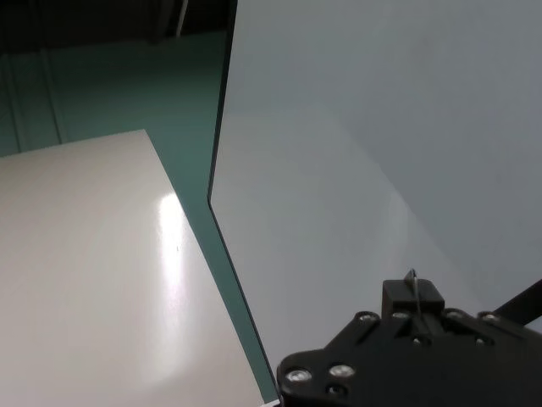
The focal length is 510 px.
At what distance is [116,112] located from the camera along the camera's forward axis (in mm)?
2064

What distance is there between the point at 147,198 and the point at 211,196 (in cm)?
77.7

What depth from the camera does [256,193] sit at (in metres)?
0.718

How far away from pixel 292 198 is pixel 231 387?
33.04 inches

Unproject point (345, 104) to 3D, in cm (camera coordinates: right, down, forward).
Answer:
(5.6, -8.9, 43.0)

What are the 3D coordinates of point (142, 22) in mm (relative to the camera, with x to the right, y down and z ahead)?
(-592, -817, 2244)

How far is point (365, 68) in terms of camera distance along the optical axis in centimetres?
39.0

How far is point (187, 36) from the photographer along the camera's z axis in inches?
93.91

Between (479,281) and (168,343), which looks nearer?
(479,281)

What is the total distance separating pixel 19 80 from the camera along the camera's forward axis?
6.660 ft

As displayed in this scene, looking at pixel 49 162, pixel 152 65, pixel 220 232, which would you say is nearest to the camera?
pixel 220 232

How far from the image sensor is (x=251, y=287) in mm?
869

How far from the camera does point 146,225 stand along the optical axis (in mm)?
1625

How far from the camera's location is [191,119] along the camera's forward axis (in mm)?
2140

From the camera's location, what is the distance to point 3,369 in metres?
1.247

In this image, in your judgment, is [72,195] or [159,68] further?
[159,68]

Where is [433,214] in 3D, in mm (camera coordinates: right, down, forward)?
(107, 2, 355)

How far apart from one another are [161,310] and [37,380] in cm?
33.5

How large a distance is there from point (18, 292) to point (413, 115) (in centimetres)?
135.0

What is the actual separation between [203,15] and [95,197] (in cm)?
111.2

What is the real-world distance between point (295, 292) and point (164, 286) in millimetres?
887

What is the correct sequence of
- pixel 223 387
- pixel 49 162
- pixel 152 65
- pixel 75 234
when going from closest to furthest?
1. pixel 223 387
2. pixel 75 234
3. pixel 49 162
4. pixel 152 65

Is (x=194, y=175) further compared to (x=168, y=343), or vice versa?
(x=194, y=175)
